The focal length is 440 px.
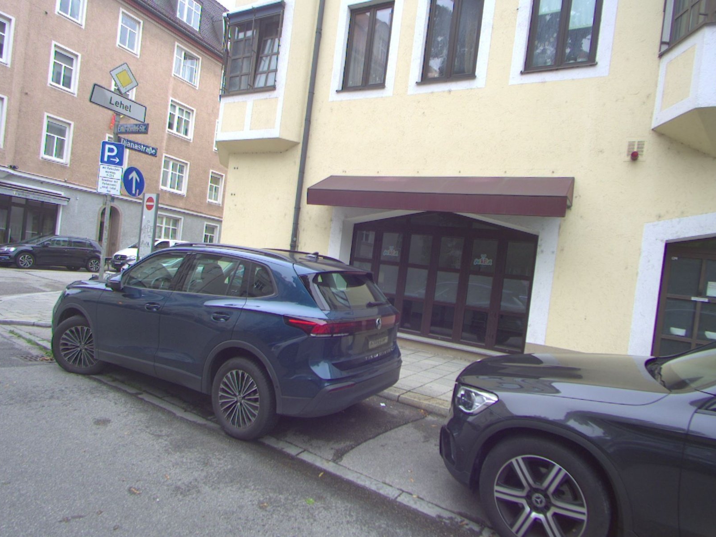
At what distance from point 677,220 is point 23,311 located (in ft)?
37.7

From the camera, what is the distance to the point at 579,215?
289 inches

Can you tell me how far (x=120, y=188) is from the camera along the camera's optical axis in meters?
8.37

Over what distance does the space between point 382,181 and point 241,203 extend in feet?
13.3

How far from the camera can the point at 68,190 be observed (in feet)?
74.1

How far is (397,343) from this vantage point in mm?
4557

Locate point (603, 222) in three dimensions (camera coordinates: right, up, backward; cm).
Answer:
(397, 71, -720)

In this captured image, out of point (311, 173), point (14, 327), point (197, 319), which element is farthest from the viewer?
point (311, 173)

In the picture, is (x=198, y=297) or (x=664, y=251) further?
(x=664, y=251)

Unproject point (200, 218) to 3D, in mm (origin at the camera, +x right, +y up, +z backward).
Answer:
(-10684, 3285, -29988)

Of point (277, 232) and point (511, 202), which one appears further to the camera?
point (277, 232)

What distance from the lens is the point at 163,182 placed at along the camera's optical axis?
28052mm

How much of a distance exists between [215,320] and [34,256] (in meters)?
17.5

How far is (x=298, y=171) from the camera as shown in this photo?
33.6 ft

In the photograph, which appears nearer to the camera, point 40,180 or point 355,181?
point 355,181

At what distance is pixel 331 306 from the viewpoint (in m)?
3.74

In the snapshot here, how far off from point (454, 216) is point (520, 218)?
1.47m

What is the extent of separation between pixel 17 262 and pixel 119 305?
1581 cm

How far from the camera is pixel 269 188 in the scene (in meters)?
10.6

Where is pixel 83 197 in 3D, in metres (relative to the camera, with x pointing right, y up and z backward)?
(-14.45, 3.60, -23.24)

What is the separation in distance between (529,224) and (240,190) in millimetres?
6882

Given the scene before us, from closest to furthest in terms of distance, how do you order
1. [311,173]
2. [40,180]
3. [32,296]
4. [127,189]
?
1. [127,189]
2. [311,173]
3. [32,296]
4. [40,180]

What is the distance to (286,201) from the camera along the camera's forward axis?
10336 mm
